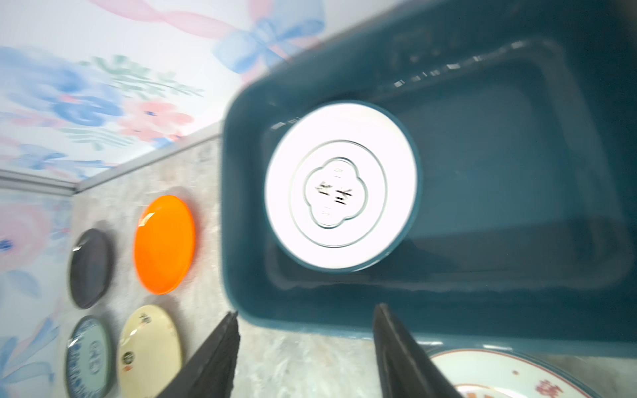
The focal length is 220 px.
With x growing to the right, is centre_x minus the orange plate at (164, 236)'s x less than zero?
no

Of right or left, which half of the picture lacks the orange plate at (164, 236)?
right

